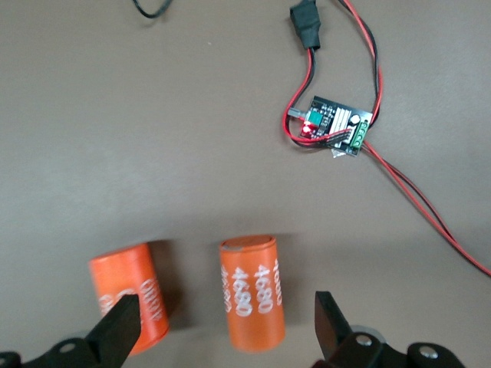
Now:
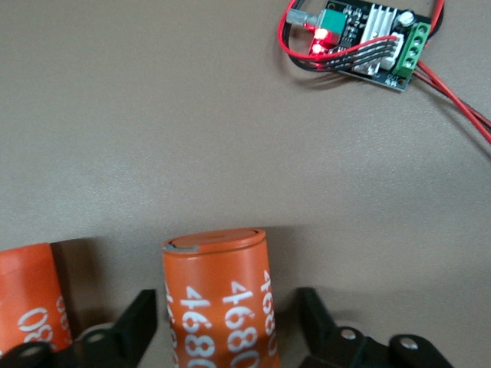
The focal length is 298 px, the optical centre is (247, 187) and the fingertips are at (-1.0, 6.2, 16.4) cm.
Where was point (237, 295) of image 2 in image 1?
[262, 272]
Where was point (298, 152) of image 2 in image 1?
[295, 190]
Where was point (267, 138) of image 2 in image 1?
[276, 181]
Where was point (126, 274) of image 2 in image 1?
[191, 261]
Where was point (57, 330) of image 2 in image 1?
[158, 292]
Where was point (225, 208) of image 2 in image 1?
[250, 222]
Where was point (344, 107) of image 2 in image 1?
[321, 164]
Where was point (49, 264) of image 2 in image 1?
[148, 255]
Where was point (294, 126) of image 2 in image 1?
[292, 174]
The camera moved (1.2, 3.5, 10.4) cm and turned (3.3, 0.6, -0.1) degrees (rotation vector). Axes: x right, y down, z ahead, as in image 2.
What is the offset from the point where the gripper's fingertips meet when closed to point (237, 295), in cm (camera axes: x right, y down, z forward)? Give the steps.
Same point in image 1: (262, 272)
Lens distortion: small
With the camera's turn undone = (262, 272) rotated by (-3.3, -0.6, 0.1) degrees = (259, 291)
Parallax in x = 259 - 237 = 22 px
Pixels from centre = 259 - 247 = 12 px
Depth = (focal length * move right - pixels from centre * move ahead) / parallax = (298 * 1.2 - 12 * 10.4) / 22 = (357.6 - 124.8) / 22 = 232.8 / 22 = 10.6 cm
Right of the camera = (x - centre x) * depth / focal length = (237 - 247) * 10.6 / 298 = -0.4 cm
Down from the camera = (y - centre y) * depth / focal length = (295 - 187) * 10.6 / 298 = 3.8 cm
From the fingertips = (right, down, depth) - fingertips = (-0.4, 3.8, 10.6) - (-1.0, 6.2, 16.4) = (0.6, -2.4, -5.8) cm
Would closing now pinch that exact spot? no
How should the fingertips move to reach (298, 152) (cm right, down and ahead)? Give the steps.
Same point in image 1: (295, 190)
Lens distortion: small
With the camera's turn undone = (295, 190) rotated by (-3.3, -0.6, 0.1) degrees = (292, 207)
Parallax in y = 207 - 152 = 55 px
Pixels from centre = 207 - 187 = 20 px
Depth = (focal length * move down - pixels from centre * move ahead) / parallax = (298 * 3.5 - 20 * 10.4) / 55 = (1043 - 208) / 55 = 835 / 55 = 15.2 cm
Right of the camera = (x - centre x) * depth / focal length = (298 - 247) * 15.2 / 298 = 2.6 cm
Down from the camera = (y - centre y) * depth / focal length = (152 - 187) * 15.2 / 298 = -1.8 cm
From the fingertips = (right, down, depth) - fingertips = (2.6, -1.8, 15.2) - (-1.0, 6.2, 16.4) = (3.6, -8.0, -1.2) cm
Would closing now pinch that exact spot? no
